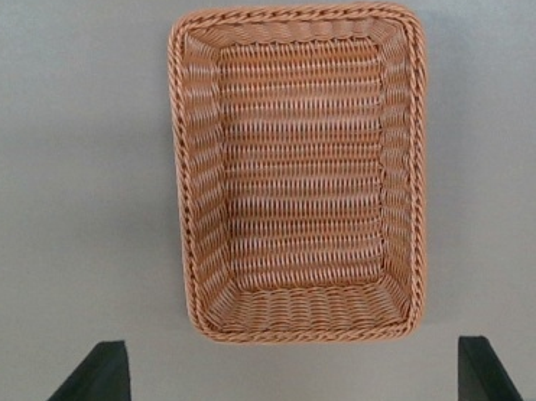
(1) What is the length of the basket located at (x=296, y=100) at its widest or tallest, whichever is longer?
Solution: 34.1 cm
